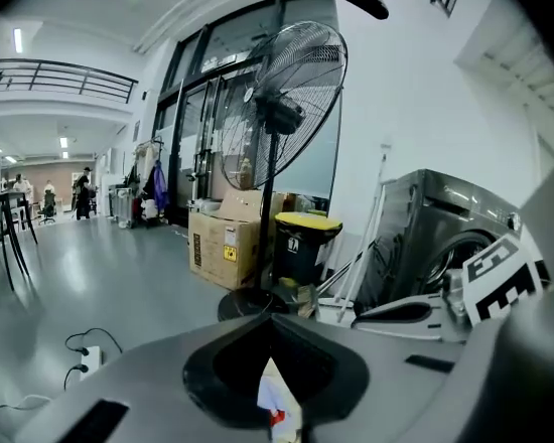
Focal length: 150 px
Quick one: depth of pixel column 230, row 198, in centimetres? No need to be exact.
135 centimetres
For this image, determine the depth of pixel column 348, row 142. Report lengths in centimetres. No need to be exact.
111 centimetres
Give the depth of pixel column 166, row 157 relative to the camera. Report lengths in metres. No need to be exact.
2.32 metres
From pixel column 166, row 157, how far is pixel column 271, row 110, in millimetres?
2737 millimetres
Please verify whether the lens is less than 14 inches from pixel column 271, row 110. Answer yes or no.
No
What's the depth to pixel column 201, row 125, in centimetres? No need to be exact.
196 centimetres
